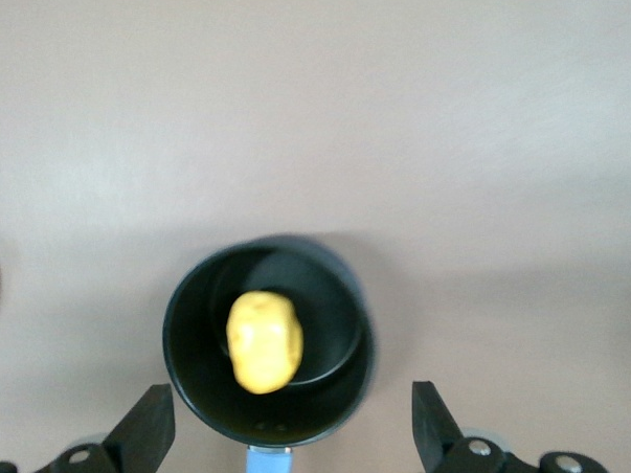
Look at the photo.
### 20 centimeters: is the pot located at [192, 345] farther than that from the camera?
yes

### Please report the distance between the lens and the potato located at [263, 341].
33.9 centimeters

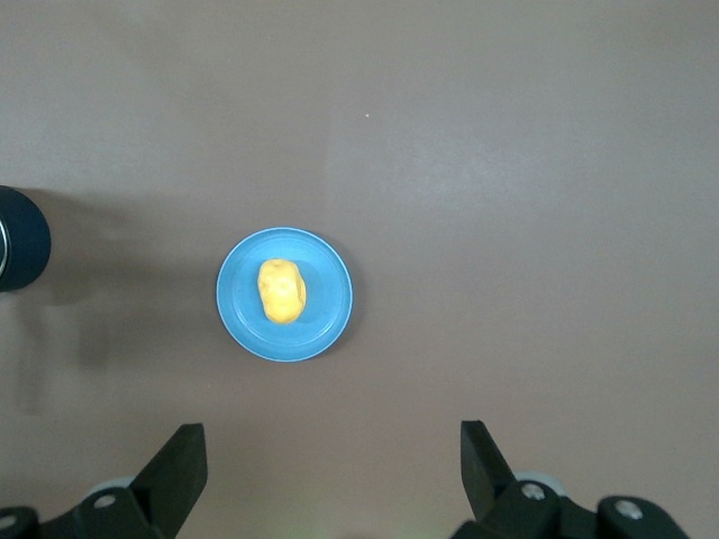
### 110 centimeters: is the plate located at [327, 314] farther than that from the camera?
no

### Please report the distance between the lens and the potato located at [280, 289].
59.3 centimeters

